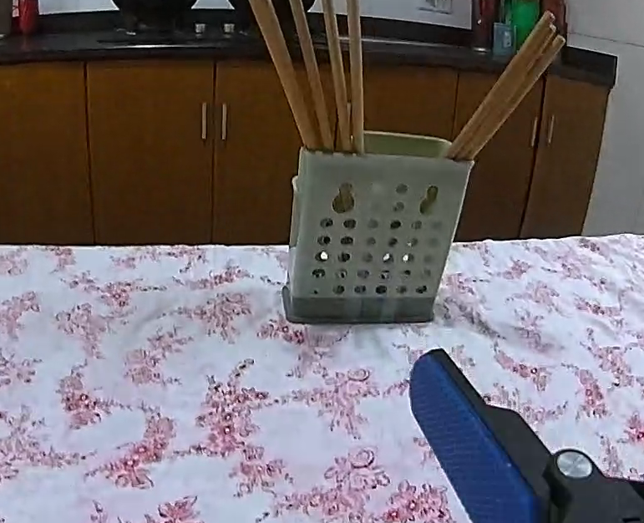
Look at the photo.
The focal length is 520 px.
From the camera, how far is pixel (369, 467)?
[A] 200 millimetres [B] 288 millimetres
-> B
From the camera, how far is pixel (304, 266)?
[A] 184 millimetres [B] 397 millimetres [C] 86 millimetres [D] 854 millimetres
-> B
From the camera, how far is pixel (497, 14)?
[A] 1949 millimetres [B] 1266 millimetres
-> A
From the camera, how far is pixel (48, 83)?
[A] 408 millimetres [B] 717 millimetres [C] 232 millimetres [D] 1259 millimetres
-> D
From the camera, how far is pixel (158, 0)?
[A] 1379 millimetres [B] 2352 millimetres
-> A
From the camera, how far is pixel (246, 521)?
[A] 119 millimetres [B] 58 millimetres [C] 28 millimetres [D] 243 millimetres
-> D
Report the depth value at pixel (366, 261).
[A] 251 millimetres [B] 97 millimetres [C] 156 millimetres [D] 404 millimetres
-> D
